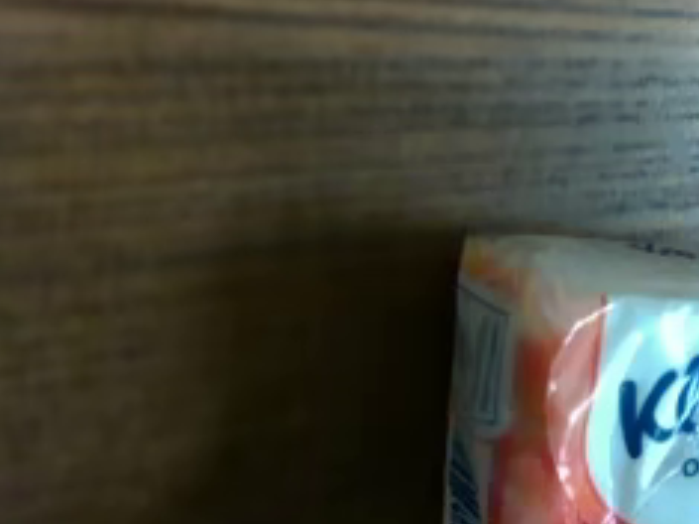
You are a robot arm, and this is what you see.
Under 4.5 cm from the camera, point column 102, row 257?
no
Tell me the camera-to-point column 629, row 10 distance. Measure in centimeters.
approx. 10.4 cm
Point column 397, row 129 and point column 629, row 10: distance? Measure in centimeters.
approx. 3.0 cm
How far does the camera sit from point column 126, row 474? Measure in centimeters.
approx. 9.9 cm
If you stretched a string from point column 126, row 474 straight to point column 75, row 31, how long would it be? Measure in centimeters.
approx. 4.2 cm
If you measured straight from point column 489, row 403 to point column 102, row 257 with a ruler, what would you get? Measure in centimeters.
approx. 3.8 cm
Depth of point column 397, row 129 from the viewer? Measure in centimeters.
approx. 9.9 cm
